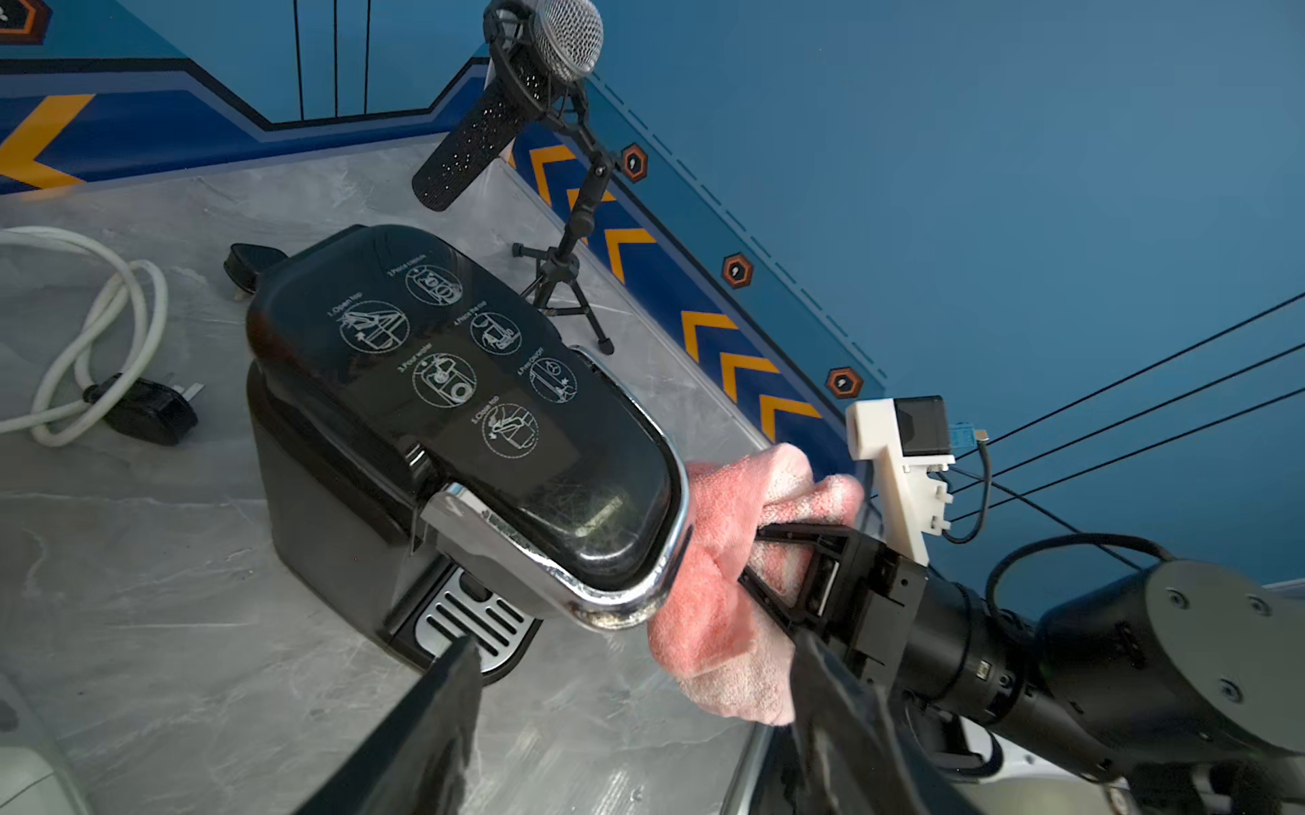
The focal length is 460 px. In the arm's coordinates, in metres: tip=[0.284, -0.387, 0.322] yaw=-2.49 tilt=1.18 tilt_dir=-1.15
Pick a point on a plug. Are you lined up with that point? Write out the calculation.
Plug: pixel (151, 414)
Spot straight below the gripper: (418, 738)
Error right in the picture ≈ -0.206 m
Error up in the picture ≈ 0.153 m
Picture right, in the arm's axes = (cos(yaw), sin(yaw)) = (cos(-2.49), sin(-2.49)) = (-0.795, -0.606)
Picture up, in the arm's axes = (-sin(yaw), cos(yaw)) = (0.606, -0.795)
Move = error right · picture right + error up · picture up = -0.206 · (-0.795, -0.606) + 0.153 · (0.606, -0.795) = (0.256, 0.003) m
Target = tip + move = (0.284, -0.387) + (0.256, 0.003) = (0.540, -0.384) m
Length of the move = √(0.256² + 0.003²) = 0.256 m
Lined up (within 0.02 m)? 0.256 ≥ 0.02, so no
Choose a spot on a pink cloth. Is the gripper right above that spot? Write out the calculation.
Pink cloth: pixel (718, 643)
Spot straight below the gripper: (418, 738)
Error right in the picture ≈ 0.121 m
Error up in the picture ≈ 0.035 m
Picture right, in the arm's axes = (cos(yaw), sin(yaw)) = (cos(-2.49), sin(-2.49)) = (-0.795, -0.606)
Picture up, in the arm's axes = (-sin(yaw), cos(yaw)) = (0.606, -0.795)
Move = error right · picture right + error up · picture up = 0.121 · (-0.795, -0.606) + 0.035 · (0.606, -0.795) = (-0.075, -0.101) m
Target = tip + move = (0.284, -0.387) + (-0.075, -0.101) = (0.209, -0.488) m
Length of the move = √((-0.075)² + (-0.101)²) = 0.126 m
Lined up (within 0.02 m)? 0.126 ≥ 0.02, so no
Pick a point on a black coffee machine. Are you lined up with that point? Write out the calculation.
Black coffee machine: pixel (478, 485)
Spot straight below the gripper: (418, 738)
Error right in the picture ≈ -0.029 m (measured parallel to the ground, though from here the point appears right of the landing spot)
Error up in the picture ≈ 0.061 m
Picture right, in the arm's axes = (cos(yaw), sin(yaw)) = (cos(-2.49), sin(-2.49)) = (-0.795, -0.606)
Picture up, in the arm's axes = (-sin(yaw), cos(yaw)) = (0.606, -0.795)
Move = error right · picture right + error up · picture up = -0.029 · (-0.795, -0.606) + 0.061 · (0.606, -0.795) = (0.060, -0.031) m
Target = tip + move = (0.284, -0.387) + (0.060, -0.031) = (0.344, -0.418) m
Length of the move = √(0.060² + (-0.031)²) = 0.068 m
Lined up (within 0.02 m)? 0.068 ≥ 0.02, so no
